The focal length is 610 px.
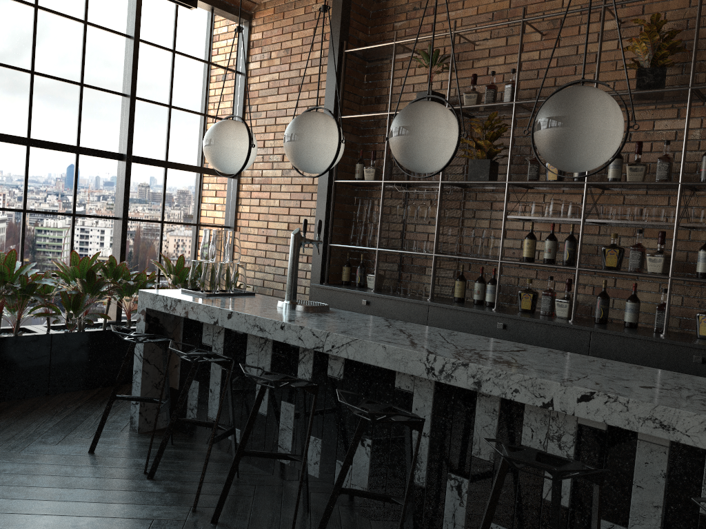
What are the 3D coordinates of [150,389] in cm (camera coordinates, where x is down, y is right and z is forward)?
(80, -129, 389)

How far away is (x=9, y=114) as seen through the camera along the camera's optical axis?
464 cm

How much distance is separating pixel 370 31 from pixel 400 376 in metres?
3.96

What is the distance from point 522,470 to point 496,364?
0.56m

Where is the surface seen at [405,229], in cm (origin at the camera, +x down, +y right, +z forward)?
(-31, 47, 541)

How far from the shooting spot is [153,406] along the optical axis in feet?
12.8

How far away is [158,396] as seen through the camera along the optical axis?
3.94 m

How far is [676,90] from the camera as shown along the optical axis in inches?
146

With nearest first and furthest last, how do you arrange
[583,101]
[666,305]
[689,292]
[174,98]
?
[583,101], [666,305], [689,292], [174,98]

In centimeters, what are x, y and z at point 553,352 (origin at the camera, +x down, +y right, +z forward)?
(40, 91, 277)

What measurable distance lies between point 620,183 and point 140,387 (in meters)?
3.29

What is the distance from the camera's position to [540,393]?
216 centimetres

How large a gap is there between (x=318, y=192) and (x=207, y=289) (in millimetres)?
1953

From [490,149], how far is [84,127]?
331 cm

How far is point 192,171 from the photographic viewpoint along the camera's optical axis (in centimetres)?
590

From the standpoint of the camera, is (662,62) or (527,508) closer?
(527,508)

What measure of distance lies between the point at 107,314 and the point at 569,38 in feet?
13.7

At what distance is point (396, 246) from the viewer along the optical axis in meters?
5.36

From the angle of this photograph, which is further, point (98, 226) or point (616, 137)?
point (98, 226)

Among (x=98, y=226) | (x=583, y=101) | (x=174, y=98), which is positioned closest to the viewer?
(x=583, y=101)

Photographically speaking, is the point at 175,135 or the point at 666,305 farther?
the point at 175,135

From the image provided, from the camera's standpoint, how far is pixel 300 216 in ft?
18.7

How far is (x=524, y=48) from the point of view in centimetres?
471
